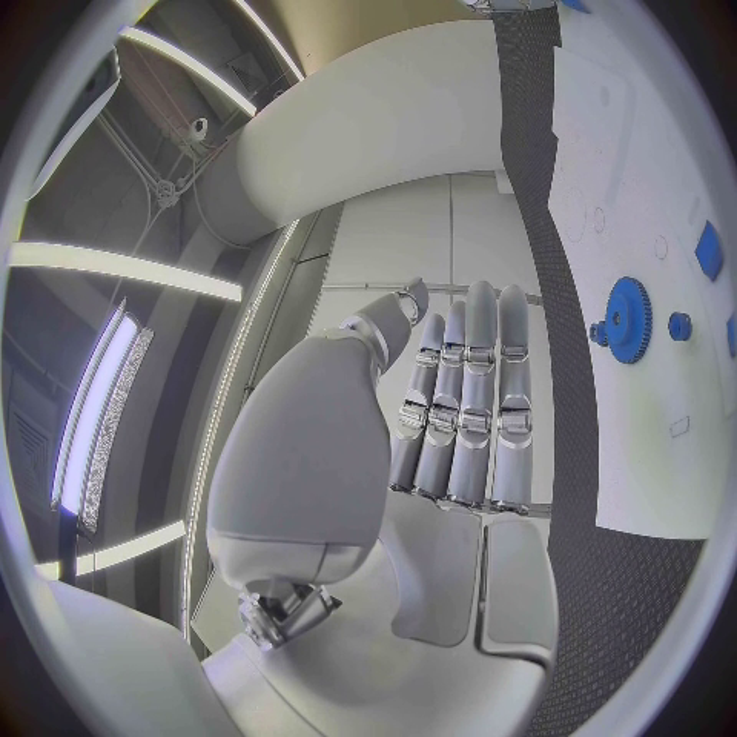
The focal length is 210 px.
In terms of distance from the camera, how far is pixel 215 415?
4.044 ft

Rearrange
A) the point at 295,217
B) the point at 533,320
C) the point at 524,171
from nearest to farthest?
the point at 524,171 → the point at 533,320 → the point at 295,217

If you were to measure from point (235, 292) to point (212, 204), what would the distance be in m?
0.777

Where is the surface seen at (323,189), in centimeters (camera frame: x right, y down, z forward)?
(-37.4, -110.9, 135.7)

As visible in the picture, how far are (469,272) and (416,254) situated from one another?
0.338m

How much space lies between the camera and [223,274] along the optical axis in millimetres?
1514

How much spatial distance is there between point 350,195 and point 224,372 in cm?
141.2

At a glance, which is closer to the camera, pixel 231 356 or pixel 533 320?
pixel 533 320

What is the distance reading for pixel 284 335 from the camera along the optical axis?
1.723 meters

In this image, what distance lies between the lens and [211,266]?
1.398 meters

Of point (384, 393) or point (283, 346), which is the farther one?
point (283, 346)

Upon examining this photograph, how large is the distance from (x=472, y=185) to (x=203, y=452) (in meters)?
2.410

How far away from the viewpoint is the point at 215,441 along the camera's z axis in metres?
1.200

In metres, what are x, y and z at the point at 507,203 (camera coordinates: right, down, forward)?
(0.954, -0.941, 1.116)

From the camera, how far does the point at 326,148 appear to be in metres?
1.072

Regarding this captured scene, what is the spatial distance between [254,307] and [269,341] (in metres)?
0.281

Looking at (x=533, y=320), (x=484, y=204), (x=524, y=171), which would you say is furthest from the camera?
(x=484, y=204)

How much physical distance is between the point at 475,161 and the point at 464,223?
0.379 m

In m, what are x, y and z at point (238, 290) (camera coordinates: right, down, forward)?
(-0.898, -0.428, 1.209)

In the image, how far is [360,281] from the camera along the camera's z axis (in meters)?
1.296

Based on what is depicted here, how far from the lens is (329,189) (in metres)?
1.364

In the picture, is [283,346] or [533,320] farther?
[283,346]

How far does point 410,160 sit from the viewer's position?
1.136 m
